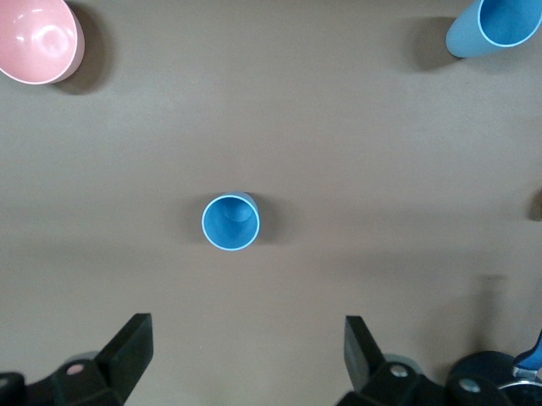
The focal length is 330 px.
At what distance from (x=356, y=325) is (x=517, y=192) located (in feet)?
1.79

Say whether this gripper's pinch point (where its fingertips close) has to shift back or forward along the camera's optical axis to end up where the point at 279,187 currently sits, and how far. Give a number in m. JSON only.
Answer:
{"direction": "forward", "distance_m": 0.377}

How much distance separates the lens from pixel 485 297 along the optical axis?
1.875ft

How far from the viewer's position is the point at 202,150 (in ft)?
1.75

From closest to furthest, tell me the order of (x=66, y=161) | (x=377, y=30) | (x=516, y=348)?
1. (x=377, y=30)
2. (x=66, y=161)
3. (x=516, y=348)

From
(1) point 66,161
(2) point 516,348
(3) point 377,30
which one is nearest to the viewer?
(3) point 377,30

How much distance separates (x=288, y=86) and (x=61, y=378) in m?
0.48

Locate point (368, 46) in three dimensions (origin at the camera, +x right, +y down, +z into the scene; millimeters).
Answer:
(146, -242, 497)

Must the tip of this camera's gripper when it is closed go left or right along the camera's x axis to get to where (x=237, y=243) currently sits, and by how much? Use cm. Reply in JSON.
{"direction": "left", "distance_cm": 4.1}

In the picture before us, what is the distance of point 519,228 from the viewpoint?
21.52 inches

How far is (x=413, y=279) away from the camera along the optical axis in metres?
0.57

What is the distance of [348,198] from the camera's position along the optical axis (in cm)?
54.2

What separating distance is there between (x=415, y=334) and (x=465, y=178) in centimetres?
29.0

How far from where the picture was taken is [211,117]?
52.2 centimetres

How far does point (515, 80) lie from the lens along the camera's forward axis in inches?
19.76

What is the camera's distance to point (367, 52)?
499mm

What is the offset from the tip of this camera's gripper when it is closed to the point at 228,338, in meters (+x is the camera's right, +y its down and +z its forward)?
(-0.071, 0.186, 0.433)

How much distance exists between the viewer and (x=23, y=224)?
1.844 ft

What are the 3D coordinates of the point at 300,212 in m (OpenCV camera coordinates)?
(0.045, 0.014, 0.548)

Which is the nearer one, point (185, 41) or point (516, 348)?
point (185, 41)

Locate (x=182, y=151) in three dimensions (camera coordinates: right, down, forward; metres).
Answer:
(-0.148, -0.086, 0.533)

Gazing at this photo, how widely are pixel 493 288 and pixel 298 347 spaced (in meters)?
0.36

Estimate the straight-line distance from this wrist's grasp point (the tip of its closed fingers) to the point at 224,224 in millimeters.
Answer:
364

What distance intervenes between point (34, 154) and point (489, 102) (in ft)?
2.43

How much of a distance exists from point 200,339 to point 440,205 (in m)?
0.48

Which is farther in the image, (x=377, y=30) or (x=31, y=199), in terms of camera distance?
(x=31, y=199)
